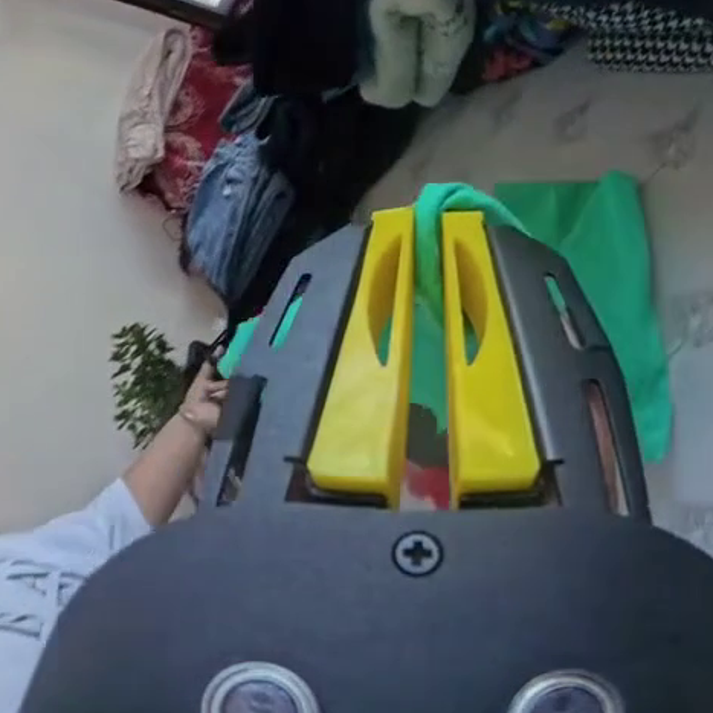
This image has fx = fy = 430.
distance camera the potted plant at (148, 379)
I'd say 153.4 centimeters.
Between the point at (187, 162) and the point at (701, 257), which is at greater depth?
The point at (187, 162) is farther.
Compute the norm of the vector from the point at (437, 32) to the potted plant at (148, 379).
151.7 centimeters
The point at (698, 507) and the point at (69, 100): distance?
It's about 245.7 centimeters.
